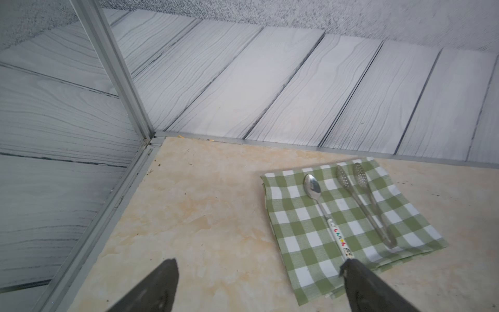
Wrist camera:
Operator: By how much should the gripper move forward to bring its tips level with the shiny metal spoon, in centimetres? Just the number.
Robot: 25.5
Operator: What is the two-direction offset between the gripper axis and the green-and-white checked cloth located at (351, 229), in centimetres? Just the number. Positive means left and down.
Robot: (-18.4, 16.6)
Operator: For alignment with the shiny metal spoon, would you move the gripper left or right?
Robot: right
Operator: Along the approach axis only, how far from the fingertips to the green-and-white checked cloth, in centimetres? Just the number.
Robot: 18.5
